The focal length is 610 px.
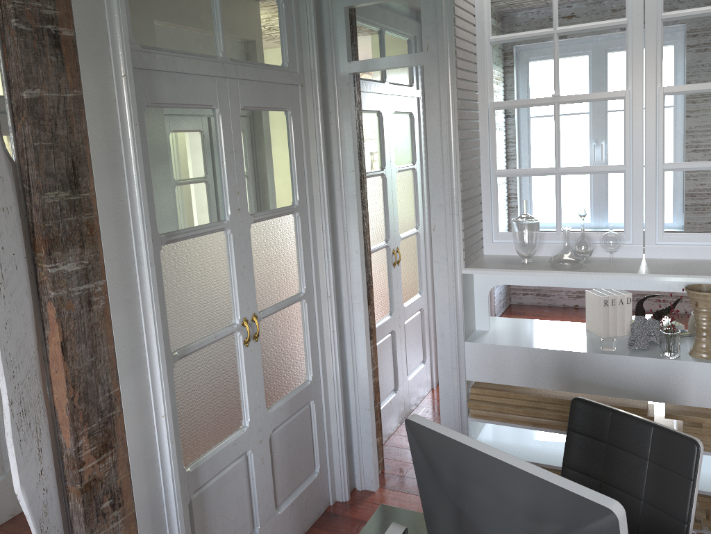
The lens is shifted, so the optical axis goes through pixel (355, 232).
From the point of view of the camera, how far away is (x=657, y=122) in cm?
268

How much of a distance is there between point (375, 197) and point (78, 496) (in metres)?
2.31

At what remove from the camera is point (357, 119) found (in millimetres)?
3112

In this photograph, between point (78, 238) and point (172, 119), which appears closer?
point (78, 238)

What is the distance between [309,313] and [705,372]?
5.54ft

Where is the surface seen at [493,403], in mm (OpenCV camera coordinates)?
(636, 788, 2835)

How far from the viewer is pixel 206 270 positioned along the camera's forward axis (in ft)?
7.51

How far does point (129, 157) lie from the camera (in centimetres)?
186

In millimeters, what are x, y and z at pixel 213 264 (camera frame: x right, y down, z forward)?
(-537, 121, 2325)

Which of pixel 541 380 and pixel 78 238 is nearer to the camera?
pixel 78 238

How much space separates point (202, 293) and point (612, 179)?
6.17 feet

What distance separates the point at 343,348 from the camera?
314cm

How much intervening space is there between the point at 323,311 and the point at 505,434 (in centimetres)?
111

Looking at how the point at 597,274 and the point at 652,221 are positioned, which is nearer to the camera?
the point at 597,274

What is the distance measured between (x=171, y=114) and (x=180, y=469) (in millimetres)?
1235

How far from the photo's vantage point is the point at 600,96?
2752 mm

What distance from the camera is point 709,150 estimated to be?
2620mm

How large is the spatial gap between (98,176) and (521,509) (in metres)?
1.40

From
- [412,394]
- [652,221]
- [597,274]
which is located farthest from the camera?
[412,394]

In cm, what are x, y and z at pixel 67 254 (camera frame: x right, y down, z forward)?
(-79, 6, 168)

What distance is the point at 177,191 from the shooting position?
2.15 meters

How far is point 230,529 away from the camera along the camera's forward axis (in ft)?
7.93

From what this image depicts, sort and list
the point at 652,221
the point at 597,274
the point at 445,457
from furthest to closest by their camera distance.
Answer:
the point at 652,221
the point at 597,274
the point at 445,457
